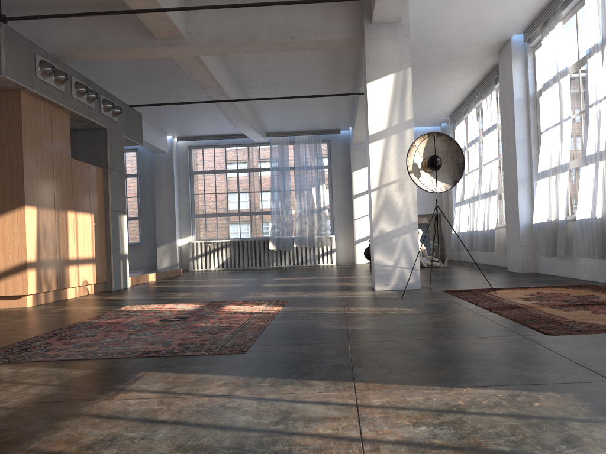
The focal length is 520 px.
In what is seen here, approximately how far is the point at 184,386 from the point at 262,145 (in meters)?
13.8

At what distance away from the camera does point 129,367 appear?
9.47 feet

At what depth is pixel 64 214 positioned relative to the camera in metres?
7.42

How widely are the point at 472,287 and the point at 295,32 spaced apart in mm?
4093

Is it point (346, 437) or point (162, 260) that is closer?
point (346, 437)

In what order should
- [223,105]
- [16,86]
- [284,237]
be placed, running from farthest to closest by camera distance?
[284,237]
[223,105]
[16,86]

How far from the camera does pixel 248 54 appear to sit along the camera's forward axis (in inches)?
357

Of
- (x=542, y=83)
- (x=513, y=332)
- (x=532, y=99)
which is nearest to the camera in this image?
(x=513, y=332)

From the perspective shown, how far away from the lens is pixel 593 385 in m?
2.20

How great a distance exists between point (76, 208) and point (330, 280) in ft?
13.6

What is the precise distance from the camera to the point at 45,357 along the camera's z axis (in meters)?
3.26

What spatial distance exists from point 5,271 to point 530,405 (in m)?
6.53

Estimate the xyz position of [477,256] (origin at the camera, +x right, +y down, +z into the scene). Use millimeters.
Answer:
(3726, 452, 12846)

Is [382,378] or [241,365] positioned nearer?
[382,378]

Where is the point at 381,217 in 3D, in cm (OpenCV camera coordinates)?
(73, -27, 678)

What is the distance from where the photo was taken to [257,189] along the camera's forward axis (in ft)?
51.6

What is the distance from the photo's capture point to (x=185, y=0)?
7.02 meters

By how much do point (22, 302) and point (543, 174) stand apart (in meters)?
7.54

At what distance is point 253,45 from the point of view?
278 inches

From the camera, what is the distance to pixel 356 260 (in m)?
15.3

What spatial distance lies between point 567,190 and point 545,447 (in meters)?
6.43

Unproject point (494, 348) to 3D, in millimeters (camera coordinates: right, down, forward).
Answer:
(966, 629, 2993)

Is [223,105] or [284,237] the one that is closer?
[223,105]
